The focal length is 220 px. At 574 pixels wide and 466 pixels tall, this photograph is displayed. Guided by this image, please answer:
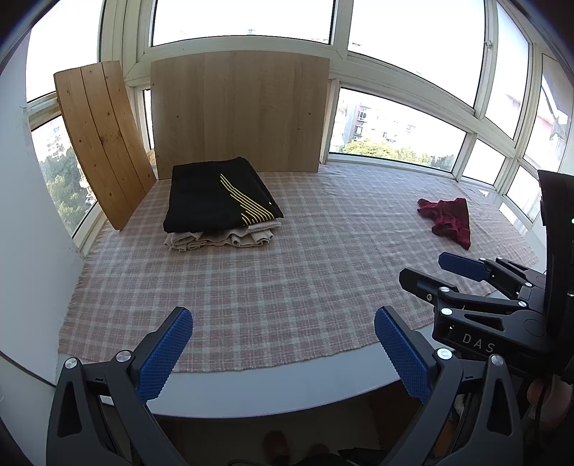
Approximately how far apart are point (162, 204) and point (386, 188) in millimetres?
725

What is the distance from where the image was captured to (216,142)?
1.986 feet

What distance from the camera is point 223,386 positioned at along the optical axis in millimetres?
250

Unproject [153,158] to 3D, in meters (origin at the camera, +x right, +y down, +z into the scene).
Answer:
(-0.436, -0.276, 0.604)

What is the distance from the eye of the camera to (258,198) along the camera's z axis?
1.623ft

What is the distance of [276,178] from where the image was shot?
2.194 ft

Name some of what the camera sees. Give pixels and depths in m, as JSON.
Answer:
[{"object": "table", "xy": [287, 390], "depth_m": 0.255}, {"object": "wooden boards", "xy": [237, 110], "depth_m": 0.560}, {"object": "folded beige garment", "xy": [222, 238], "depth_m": 0.441}]

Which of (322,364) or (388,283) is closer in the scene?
(322,364)

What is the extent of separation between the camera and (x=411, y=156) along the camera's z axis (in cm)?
88.6

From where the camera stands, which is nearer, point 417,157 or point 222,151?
point 222,151

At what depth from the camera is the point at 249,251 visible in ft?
1.440

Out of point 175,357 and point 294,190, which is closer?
point 175,357

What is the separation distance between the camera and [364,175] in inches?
29.98

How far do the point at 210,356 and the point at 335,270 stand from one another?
0.911 feet

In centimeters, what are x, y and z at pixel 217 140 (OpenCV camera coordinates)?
(-20.2, -30.9, 60.3)

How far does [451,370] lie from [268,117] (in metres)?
0.693

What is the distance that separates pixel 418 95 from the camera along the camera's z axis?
60.2cm

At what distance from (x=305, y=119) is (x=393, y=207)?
389 millimetres
